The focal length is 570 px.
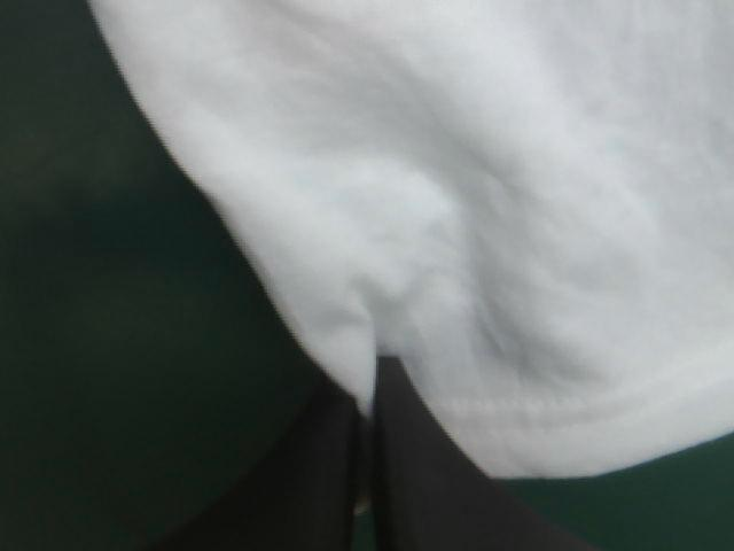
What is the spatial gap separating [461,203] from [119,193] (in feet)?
0.213

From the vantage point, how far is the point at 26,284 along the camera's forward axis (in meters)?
0.110

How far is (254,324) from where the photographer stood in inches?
4.72

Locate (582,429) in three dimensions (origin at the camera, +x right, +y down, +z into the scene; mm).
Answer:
(48, 40, 125)

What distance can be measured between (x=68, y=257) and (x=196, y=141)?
0.034m

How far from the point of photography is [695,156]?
11.4 cm

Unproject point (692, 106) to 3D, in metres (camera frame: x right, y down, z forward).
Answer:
(0.064, -0.027, 0.111)

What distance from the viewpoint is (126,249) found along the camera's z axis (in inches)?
4.32

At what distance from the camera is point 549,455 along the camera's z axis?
0.125m

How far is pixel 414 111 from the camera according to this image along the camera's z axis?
0.342 ft

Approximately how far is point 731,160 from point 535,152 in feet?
0.137

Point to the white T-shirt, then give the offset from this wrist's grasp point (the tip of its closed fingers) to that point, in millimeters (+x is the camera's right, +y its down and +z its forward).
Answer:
(482, 172), offset (22, -46, -10)

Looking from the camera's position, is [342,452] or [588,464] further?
[588,464]

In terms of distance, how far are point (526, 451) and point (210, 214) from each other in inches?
3.32

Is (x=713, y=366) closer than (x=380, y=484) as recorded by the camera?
No

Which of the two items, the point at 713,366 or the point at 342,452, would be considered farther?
the point at 713,366

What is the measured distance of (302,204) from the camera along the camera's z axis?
0.353 feet

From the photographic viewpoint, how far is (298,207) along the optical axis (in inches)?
4.22
